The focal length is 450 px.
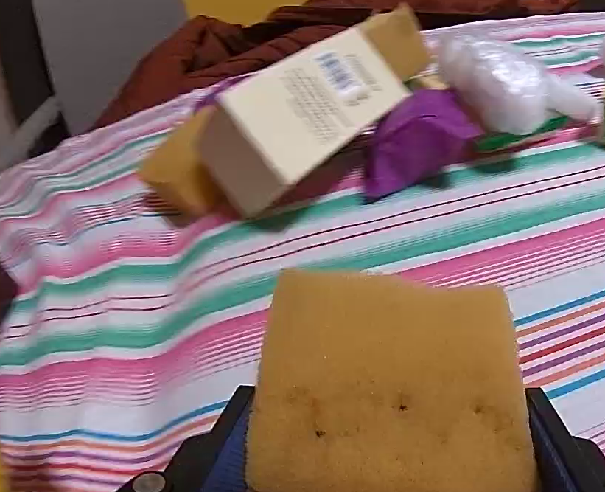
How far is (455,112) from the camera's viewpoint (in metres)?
0.203

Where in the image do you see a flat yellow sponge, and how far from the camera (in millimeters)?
[390, 390], 97 millimeters

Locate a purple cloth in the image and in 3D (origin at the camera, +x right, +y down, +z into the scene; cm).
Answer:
(412,141), at (4.9, -4.8, 19.9)

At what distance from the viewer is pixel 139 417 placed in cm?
16.0

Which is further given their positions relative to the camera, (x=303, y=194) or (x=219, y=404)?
(x=303, y=194)

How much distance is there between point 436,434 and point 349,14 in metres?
0.546

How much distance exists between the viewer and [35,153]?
0.852 metres

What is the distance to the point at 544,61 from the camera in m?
0.305

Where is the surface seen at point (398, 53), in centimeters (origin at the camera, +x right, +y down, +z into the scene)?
(5.6, -12.1, 26.1)

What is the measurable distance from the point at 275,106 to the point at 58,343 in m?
0.157

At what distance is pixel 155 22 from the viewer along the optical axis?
0.871m

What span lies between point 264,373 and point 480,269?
3.85 inches

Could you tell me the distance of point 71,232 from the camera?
28.8 centimetres

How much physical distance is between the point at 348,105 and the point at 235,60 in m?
0.380

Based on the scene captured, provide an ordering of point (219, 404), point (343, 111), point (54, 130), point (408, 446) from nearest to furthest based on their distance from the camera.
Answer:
point (408, 446) < point (219, 404) < point (343, 111) < point (54, 130)

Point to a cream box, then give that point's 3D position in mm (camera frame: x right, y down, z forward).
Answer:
(302,119), at (-1, -56, 197)

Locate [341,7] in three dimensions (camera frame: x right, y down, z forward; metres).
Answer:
(0.038, -0.305, 0.524)

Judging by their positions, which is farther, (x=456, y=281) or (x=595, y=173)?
(x=595, y=173)

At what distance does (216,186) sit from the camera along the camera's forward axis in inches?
9.64

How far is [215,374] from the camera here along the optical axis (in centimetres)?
16.2
